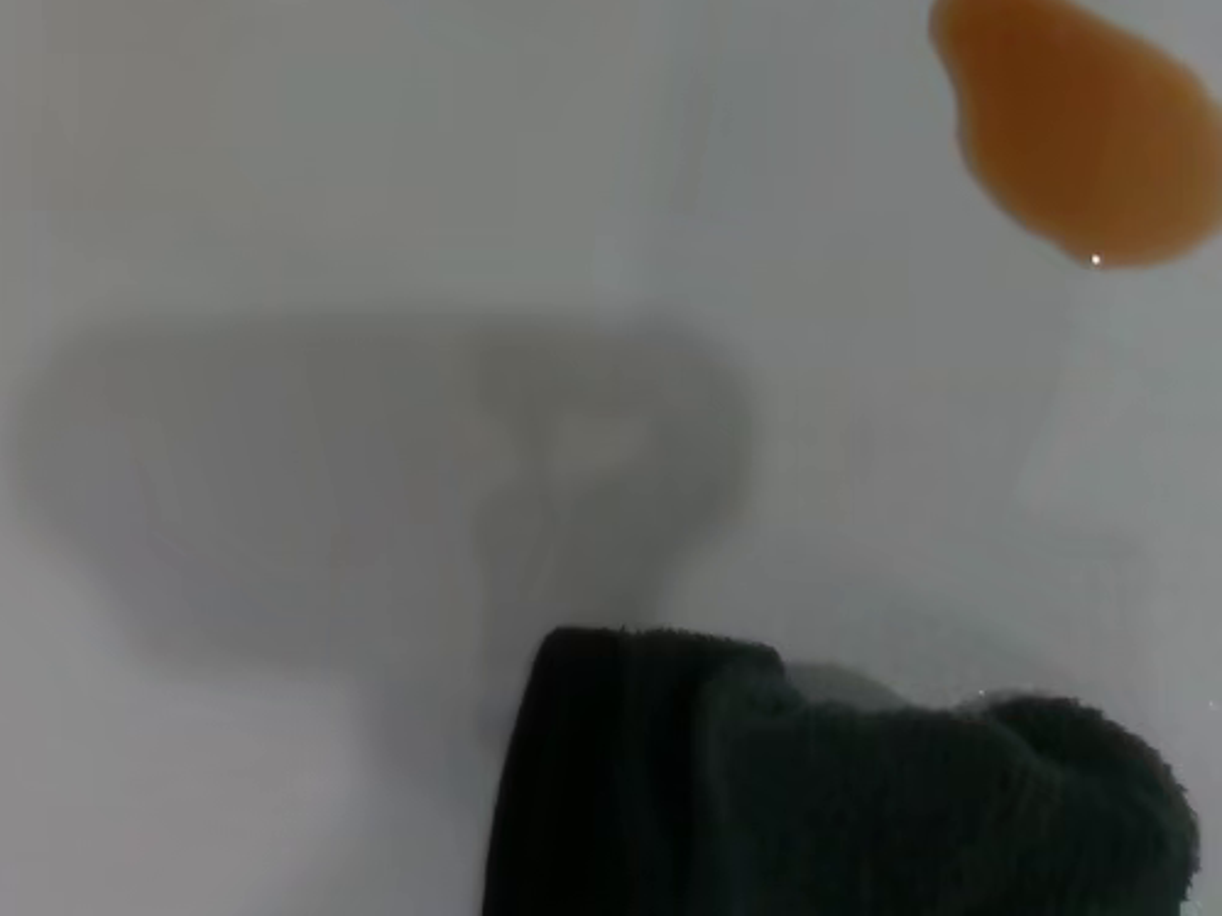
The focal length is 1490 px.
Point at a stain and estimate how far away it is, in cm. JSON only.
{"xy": [1073, 118], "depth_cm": 21.7}
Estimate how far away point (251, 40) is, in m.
0.232
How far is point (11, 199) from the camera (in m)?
0.231
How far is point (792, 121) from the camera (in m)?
0.221
